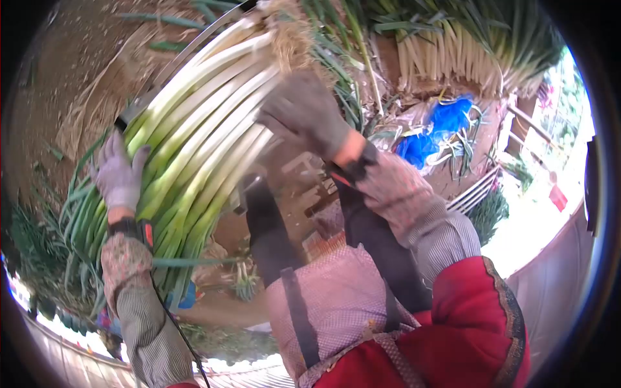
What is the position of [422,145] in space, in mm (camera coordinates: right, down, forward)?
(744, -245, 995)

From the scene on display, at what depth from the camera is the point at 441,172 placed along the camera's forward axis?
54.91 inches

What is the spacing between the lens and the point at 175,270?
39.8 centimetres

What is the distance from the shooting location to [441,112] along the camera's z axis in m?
0.873

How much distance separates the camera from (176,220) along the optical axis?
0.340 m

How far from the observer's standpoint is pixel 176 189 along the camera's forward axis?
33.7 cm

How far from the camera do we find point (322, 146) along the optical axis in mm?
256

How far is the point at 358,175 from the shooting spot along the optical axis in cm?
27.1

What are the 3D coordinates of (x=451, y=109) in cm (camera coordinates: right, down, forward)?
(89.8, -45.0, 83.6)

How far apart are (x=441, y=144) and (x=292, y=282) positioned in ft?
4.368

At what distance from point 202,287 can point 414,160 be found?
6.177ft

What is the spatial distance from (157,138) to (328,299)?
474 millimetres

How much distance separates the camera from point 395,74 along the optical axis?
28.44 inches

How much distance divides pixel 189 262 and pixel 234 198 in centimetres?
19.8

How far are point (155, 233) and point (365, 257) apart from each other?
451 mm

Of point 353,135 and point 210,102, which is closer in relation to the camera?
point 353,135

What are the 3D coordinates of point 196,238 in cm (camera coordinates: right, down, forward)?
(-22.8, 11.8, 39.3)

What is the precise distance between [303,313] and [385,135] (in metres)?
0.889

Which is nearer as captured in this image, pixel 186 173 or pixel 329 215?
pixel 186 173

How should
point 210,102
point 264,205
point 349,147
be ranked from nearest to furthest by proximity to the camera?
point 349,147 < point 210,102 < point 264,205

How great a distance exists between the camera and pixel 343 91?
0.689 m

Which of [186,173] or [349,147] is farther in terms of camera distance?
[186,173]

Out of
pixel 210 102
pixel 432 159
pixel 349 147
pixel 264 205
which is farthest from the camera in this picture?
pixel 432 159
